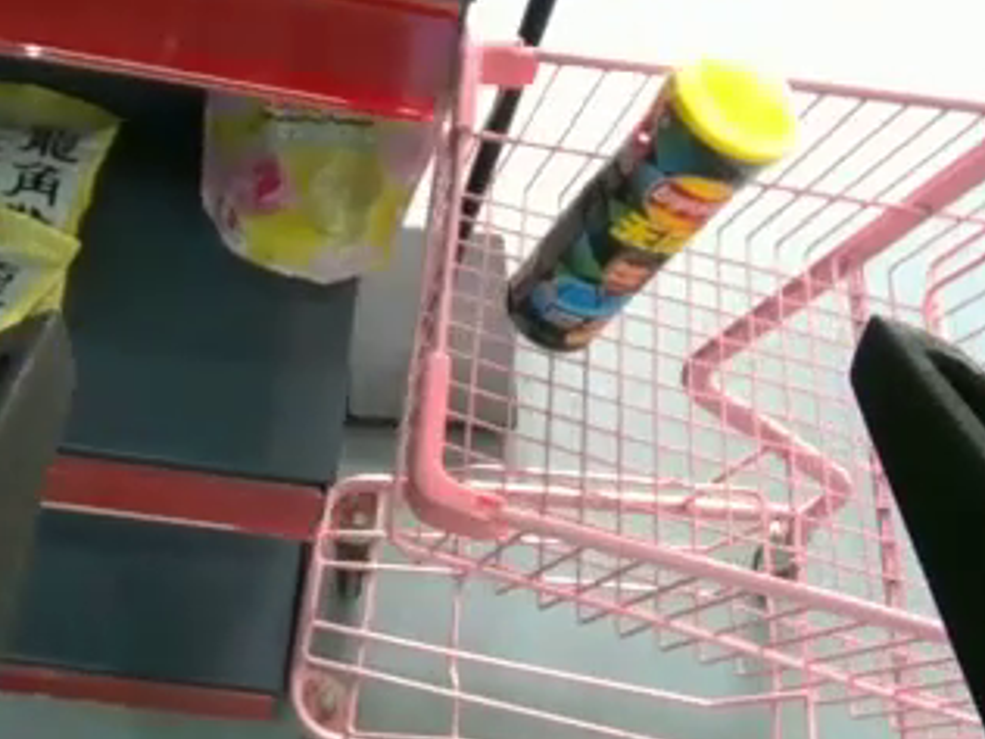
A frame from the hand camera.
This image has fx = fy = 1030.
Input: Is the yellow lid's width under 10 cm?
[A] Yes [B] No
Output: [A] Yes
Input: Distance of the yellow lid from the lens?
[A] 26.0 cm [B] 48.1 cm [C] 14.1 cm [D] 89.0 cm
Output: [B] 48.1 cm
